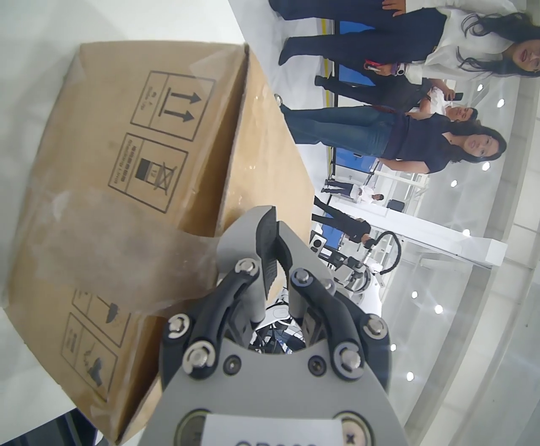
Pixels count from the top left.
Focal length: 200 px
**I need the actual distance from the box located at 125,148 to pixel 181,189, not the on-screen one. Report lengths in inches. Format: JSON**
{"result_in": 1.9}

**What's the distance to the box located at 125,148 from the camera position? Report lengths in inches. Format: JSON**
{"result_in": 4.4}

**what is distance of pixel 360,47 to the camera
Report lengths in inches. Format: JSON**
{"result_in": 47.0}

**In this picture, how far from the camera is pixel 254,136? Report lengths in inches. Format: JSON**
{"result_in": 4.7}

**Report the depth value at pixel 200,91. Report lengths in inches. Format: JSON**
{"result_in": 3.9}

